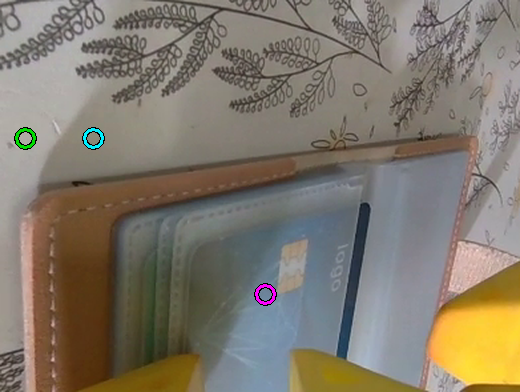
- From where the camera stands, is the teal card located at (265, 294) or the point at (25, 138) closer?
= point at (25, 138)
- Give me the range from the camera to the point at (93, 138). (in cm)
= 7.9
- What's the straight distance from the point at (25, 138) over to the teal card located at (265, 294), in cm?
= 5.5
